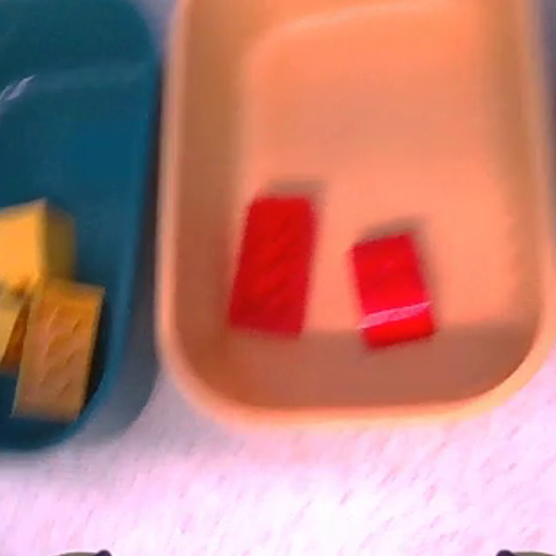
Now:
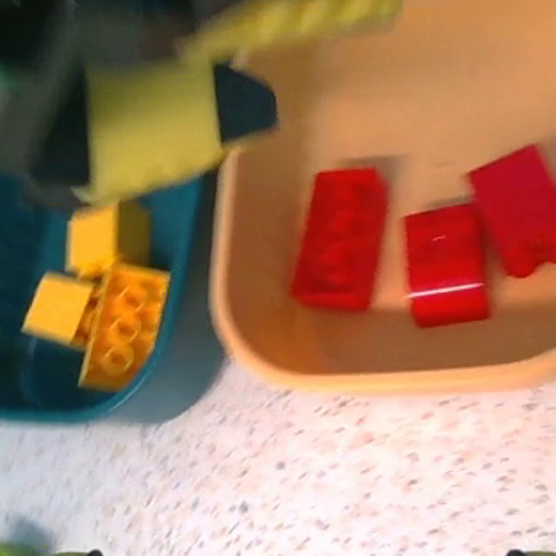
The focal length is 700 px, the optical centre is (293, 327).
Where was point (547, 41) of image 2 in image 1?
[468, 78]
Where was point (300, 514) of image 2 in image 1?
[242, 531]
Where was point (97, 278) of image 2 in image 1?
[25, 294]
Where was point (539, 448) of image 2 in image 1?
[462, 467]
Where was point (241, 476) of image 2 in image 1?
[182, 496]
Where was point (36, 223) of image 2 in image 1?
out of view
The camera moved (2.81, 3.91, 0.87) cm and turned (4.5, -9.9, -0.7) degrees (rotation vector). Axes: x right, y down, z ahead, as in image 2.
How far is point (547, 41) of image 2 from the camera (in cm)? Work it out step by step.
Same point in image 1: (468, 78)
Lens distortion: small
With the camera's turn undone = (468, 78) rotated by (-4.5, 9.9, 0.7) degrees = (600, 128)
Parallax in y = 128 - 41 = 87 px
Pixels from centre = 128 - 327 = -199 px
Depth = (focal length × move down - pixels from centre × move ahead) / parallax = (700 × 3.91 - (-199) × 0.87) / 87 = (2737 - (-173.13)) / 87 = 2910.13 / 87 = 33.4 cm
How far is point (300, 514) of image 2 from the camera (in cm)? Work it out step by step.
Same point in image 1: (242, 531)
Lens distortion: small
With the camera's turn undone = (242, 531) rotated by (-4.5, 9.9, 0.7) degrees = (361, 593)
Parallax in y = 593 - 514 = 79 px
Pixels from centre = 593 - 327 = 266 px
Depth = (focal length × move down - pixels from centre × move ahead) / parallax = (700 × 3.91 - 266 × 0.87) / 79 = (2737 - 231.42) / 79 = 2505.58 / 79 = 31.7 cm
